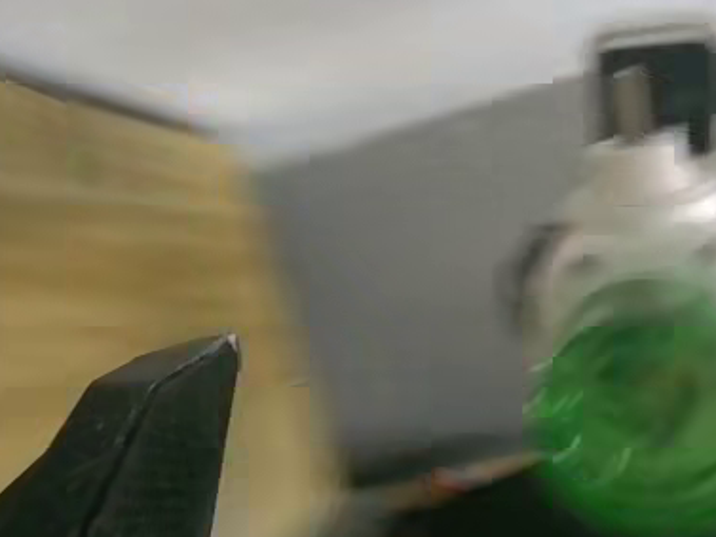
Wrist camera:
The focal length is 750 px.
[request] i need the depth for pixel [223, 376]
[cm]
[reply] I'd estimate 9.8 cm.
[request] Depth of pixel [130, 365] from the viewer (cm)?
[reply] It's 8.5 cm away.
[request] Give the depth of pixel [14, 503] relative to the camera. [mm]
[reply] That's 65 mm.
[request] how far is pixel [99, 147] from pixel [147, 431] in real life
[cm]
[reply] It comes to 41.0 cm.
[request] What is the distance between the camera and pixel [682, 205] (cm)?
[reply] I'd estimate 16.4 cm.
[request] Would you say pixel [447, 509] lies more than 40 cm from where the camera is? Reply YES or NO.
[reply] YES
